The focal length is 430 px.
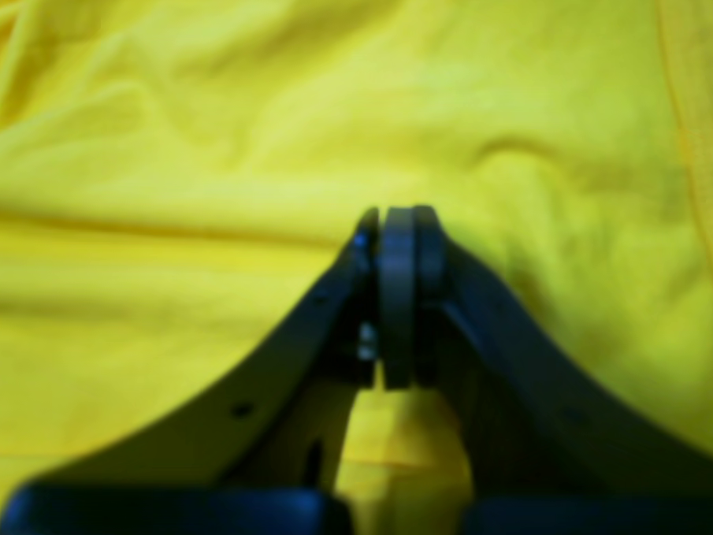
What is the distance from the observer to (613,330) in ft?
0.38

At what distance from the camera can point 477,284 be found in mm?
84

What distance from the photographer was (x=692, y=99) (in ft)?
0.39

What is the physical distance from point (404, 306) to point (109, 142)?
0.494 ft

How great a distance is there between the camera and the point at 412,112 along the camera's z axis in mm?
143

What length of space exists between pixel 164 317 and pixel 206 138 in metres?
0.07

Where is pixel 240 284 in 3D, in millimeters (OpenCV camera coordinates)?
(-38, 6, 152)

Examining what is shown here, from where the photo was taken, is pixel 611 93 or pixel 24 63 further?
pixel 24 63

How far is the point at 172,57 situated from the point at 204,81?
0.67 inches

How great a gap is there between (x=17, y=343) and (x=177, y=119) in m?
0.10

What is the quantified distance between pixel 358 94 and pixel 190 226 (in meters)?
0.07

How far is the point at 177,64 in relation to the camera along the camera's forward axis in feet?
0.57

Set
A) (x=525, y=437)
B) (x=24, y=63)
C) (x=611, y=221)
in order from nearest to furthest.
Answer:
1. (x=525, y=437)
2. (x=611, y=221)
3. (x=24, y=63)

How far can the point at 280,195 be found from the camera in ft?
0.50

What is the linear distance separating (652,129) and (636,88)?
15 millimetres

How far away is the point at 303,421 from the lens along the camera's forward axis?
0.07m

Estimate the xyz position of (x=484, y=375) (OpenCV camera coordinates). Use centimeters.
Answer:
(2.1, 1.8, 6.9)

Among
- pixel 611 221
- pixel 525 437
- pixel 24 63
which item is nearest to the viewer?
pixel 525 437

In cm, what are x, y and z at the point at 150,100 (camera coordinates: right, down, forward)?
(-8.0, -6.5, 17.8)

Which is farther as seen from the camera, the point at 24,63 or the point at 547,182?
the point at 24,63

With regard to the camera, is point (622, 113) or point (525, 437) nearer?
point (525, 437)

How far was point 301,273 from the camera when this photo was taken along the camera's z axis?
5.78 inches

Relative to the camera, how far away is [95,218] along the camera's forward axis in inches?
6.75
